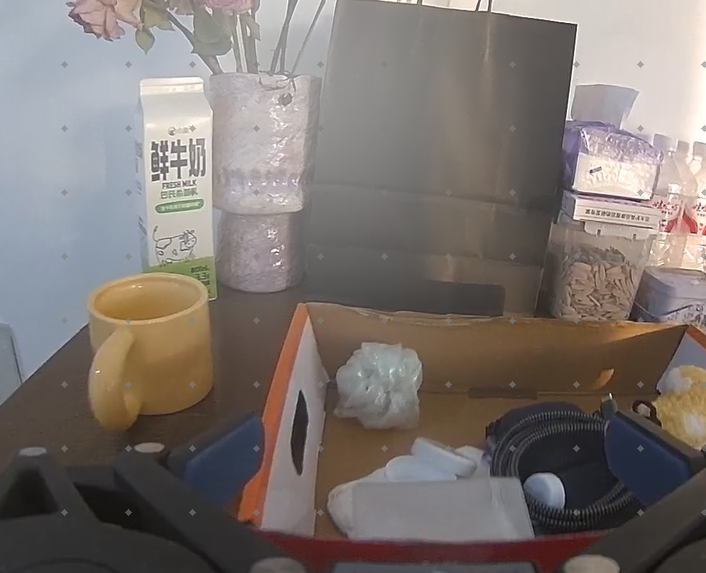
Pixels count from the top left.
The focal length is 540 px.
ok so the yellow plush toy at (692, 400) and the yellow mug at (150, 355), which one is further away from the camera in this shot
yellow mug

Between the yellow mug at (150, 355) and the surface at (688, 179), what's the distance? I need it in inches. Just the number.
25.4

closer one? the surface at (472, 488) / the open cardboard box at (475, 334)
surface at (472, 488)

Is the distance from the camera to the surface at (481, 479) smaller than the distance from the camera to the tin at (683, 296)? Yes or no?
yes

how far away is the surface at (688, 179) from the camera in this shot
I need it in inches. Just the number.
23.0

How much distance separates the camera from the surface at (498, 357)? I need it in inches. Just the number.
16.0

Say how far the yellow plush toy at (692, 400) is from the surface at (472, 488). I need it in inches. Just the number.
6.8

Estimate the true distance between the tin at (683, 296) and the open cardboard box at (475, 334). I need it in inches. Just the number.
12.1

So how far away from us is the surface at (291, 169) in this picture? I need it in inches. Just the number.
21.8

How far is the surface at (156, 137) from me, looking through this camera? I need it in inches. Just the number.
19.0

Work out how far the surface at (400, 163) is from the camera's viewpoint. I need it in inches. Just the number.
21.4

